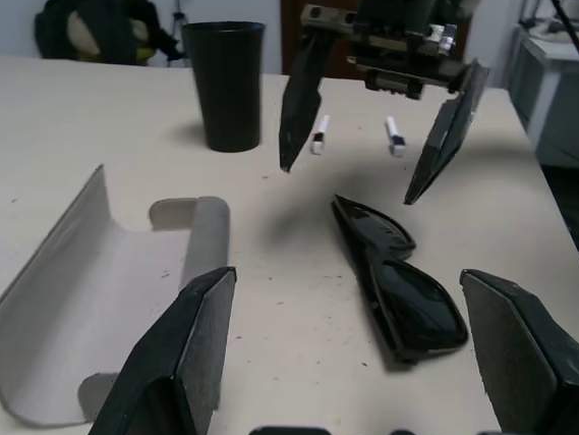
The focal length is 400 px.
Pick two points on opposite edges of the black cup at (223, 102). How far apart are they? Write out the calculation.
Real size ≈ 13.1 cm
Edge pixels: (223, 22), (223, 151)
Size in the image = 151 − 22 = 129 px
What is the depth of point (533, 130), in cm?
128.5
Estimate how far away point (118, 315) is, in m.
0.217
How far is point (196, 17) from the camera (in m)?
1.957
